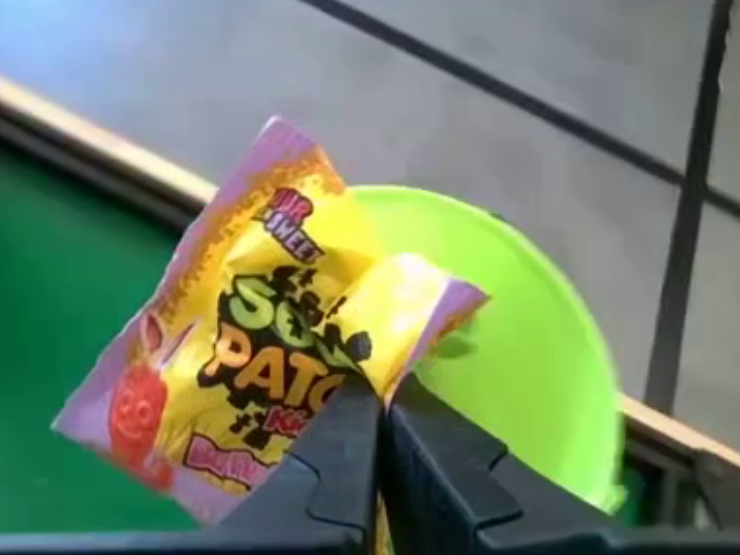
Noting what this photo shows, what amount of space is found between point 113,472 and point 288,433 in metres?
0.202

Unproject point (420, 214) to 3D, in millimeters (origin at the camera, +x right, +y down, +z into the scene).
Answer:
(19, -25, 251)

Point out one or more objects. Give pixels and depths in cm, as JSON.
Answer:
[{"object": "yellow-and-pink candy packet", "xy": [257, 311], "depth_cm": 11.0}]

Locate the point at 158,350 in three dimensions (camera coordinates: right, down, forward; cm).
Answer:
(-4.0, 1.4, 11.5)

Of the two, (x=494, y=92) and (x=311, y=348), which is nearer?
(x=311, y=348)

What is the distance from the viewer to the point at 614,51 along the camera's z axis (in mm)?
2048

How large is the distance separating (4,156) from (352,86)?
55.11 inches

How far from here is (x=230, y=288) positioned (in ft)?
0.367

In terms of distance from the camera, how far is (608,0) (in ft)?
7.116

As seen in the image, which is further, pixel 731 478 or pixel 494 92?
pixel 494 92

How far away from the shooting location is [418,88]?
1716 millimetres

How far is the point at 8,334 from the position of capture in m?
0.287

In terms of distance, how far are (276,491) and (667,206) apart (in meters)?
1.904

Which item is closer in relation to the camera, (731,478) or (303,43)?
(731,478)

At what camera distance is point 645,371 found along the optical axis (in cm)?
148.8

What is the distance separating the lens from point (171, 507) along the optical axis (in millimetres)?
274

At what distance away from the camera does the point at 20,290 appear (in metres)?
0.299
